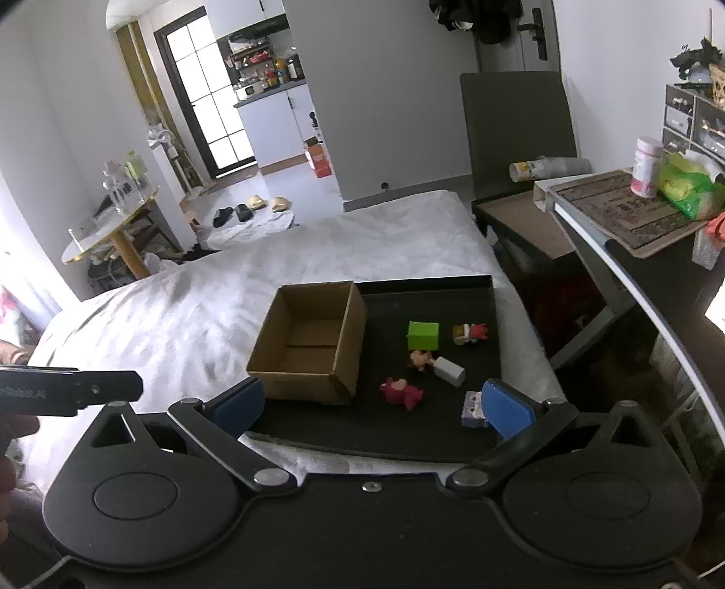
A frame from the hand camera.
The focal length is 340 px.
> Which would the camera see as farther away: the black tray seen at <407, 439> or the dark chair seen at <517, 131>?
the dark chair
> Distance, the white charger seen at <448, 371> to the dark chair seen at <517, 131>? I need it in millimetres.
approx. 757 mm
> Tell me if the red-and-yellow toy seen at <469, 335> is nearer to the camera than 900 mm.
yes
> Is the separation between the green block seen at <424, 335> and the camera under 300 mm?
no
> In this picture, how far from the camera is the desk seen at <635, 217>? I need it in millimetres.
approx. 451 mm
